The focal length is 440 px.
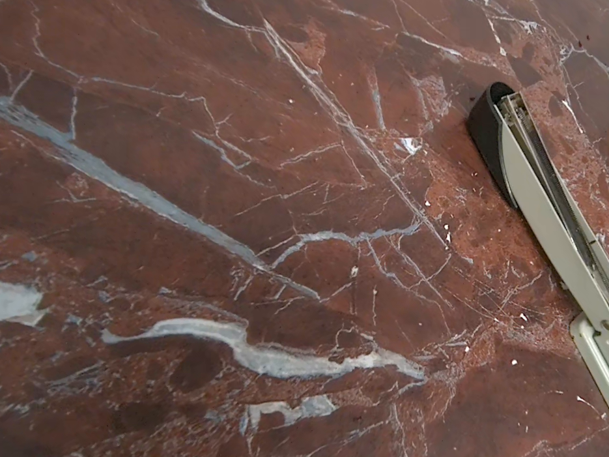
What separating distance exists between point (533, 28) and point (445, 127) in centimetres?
14.3

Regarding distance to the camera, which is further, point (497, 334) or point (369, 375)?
point (497, 334)

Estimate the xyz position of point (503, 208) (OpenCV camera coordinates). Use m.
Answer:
(0.118, -0.011, 0.245)

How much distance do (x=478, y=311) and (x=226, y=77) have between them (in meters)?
0.161

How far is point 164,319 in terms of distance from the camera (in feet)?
0.584

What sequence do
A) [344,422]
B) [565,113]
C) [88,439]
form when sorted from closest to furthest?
[88,439] < [344,422] < [565,113]

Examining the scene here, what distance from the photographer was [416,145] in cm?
24.1

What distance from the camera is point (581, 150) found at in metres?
0.287

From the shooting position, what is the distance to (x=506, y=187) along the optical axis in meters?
0.241

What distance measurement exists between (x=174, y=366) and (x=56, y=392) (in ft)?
0.110

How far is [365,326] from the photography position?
7.73 inches

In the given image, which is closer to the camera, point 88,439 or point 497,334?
point 88,439

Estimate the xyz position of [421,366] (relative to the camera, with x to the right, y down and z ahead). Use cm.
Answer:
(5.5, 6.1, 19.7)

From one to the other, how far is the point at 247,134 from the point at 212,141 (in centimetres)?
1.5

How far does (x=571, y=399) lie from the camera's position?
0.212 meters

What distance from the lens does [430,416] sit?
0.620 feet

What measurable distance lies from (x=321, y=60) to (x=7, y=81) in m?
0.127

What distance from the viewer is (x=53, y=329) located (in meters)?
0.169

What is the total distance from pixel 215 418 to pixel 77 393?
43mm

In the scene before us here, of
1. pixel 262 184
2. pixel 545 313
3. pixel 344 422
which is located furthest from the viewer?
pixel 545 313

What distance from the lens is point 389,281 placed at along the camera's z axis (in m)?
0.207

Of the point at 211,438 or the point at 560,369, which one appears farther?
the point at 560,369

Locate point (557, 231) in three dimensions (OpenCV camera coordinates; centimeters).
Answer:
(14.1, 0.1, 22.1)
